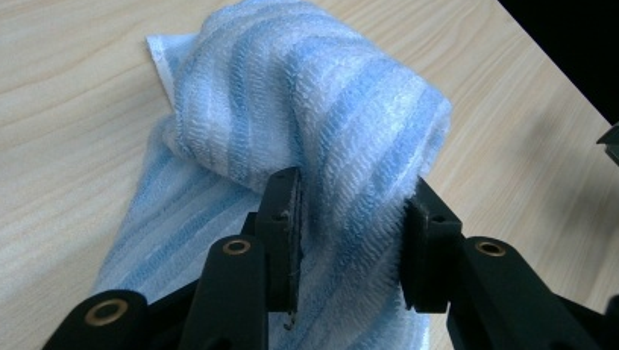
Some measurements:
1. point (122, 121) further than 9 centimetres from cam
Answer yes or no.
yes
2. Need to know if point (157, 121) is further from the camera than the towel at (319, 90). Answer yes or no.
yes
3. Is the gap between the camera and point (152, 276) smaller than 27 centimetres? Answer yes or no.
yes
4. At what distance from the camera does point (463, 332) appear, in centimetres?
6.6
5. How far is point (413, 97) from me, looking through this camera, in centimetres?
9.4
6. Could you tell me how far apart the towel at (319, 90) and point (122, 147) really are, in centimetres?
11.2
